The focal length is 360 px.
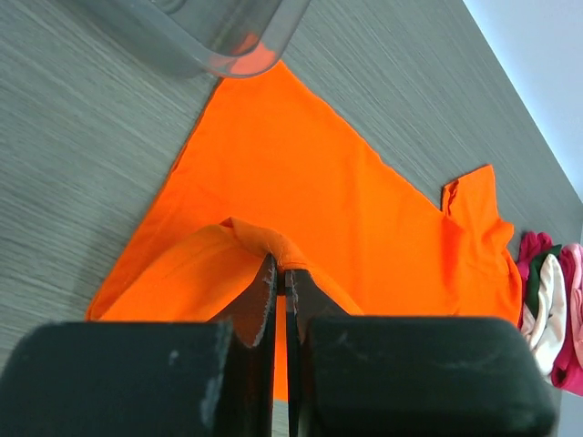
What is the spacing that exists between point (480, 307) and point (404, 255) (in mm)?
188

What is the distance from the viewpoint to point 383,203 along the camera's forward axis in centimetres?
39.4

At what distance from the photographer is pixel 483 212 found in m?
0.529

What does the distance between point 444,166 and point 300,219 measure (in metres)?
0.257

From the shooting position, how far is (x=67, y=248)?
8.62 inches

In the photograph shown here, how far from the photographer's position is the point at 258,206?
300 millimetres

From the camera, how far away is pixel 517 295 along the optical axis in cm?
55.4

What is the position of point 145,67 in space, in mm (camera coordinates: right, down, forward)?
(-104, -108, 251)

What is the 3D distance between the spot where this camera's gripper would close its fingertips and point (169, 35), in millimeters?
128

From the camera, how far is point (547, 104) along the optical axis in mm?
648

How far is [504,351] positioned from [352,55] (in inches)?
15.55

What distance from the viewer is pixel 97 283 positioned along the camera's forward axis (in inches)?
8.95

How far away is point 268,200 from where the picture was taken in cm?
30.7

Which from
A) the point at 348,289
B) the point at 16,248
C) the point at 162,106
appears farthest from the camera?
the point at 348,289

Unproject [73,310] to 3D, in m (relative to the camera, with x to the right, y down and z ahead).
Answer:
(-0.136, 0.056, 0.219)

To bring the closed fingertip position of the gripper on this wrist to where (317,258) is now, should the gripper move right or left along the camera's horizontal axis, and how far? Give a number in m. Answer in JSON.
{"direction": "right", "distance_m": 0.027}

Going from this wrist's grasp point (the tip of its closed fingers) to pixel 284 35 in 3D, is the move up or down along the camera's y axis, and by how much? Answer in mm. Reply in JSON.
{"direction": "up", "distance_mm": 132}

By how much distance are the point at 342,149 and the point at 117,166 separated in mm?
211

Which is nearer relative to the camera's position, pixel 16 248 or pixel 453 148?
pixel 16 248

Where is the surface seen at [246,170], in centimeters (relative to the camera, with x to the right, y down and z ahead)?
(-3.8, -4.1, 29.5)

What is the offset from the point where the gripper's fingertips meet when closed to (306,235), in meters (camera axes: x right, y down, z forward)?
(0.016, -0.005, 0.180)

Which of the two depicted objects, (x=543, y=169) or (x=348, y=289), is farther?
(x=543, y=169)

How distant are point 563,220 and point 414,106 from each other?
0.538 m

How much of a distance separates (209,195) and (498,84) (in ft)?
1.820

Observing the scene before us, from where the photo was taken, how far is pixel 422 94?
1.481ft

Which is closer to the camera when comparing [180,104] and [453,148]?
[180,104]

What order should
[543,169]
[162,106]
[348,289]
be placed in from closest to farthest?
1. [162,106]
2. [348,289]
3. [543,169]
